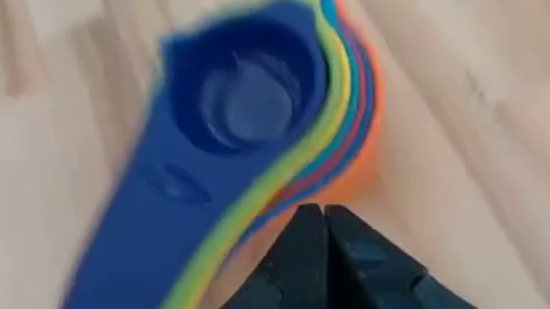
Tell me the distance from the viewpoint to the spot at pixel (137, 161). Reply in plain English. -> Roughly 172 mm from the viewpoint.
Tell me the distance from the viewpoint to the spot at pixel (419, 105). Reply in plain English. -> Roughly 231 mm from the viewpoint.
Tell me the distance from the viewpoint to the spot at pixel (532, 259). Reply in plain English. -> Roughly 201 mm from the viewpoint.
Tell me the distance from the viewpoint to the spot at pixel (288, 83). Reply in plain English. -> Roughly 179 mm from the viewpoint.
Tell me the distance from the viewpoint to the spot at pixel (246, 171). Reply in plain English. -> Roughly 161 mm from the viewpoint.
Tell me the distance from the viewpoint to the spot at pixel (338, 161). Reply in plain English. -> Roughly 171 mm from the viewpoint.
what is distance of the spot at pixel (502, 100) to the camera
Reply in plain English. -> Approximately 223 mm.
